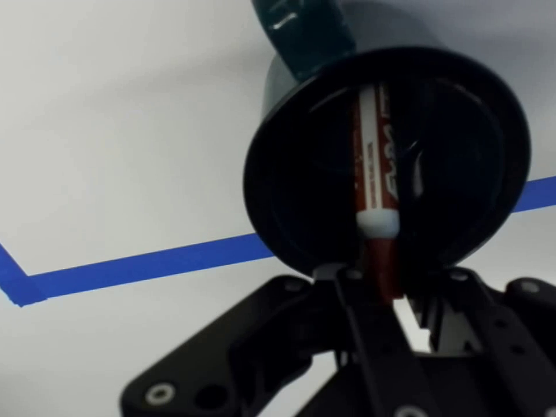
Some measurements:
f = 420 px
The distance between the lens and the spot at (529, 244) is 29.1 cm.
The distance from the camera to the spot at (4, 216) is 27.8 cm.
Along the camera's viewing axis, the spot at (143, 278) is 31.2 cm out.
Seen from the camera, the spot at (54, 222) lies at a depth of 28.1 cm.
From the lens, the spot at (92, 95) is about 23.0 cm away.
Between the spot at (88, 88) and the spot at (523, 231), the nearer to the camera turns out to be the spot at (88, 88).
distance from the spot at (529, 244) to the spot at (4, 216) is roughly 35.0 cm
